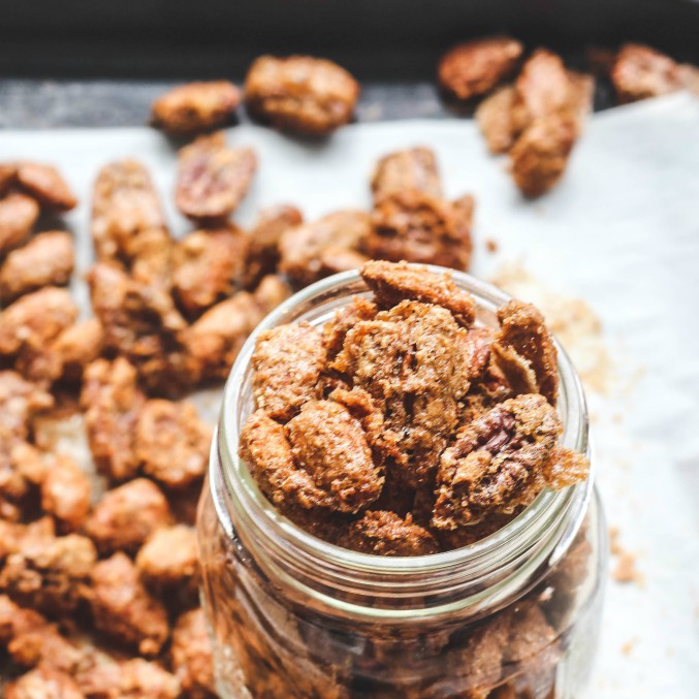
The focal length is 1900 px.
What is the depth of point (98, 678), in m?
0.44
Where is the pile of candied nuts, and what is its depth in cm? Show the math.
Pixel: (408, 416)
Endpoints: (243, 429), (553, 405)
Size in pixels = sqrt((553 - 243)**2 + (429 - 405)**2) = 311 px
Real size ~ 5.6 cm
Depth = focal length * real size / size in pixels = 1900 * 5.6 / 311 = 34.2 cm
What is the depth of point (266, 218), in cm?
49.1
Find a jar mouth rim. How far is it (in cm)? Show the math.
Pixel: (381, 563)
Endpoints: (221, 420), (586, 497)
Size in pixels = sqrt((586 - 221)**2 + (497 - 420)**2) = 373 px
Real size ~ 6.7 cm
Depth = focal length * real size / size in pixels = 1900 * 6.7 / 373 = 34.1 cm
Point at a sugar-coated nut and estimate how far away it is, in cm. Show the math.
Pixel: (300, 94)
Endpoints: (245, 85), (356, 102)
Size in pixels = sqrt((356 - 245)**2 + (102 - 85)**2) = 112 px
Real size ~ 3.0 cm
Depth = focal length * real size / size in pixels = 1900 * 3.0 / 112 = 50.9 cm
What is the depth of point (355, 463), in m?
0.33
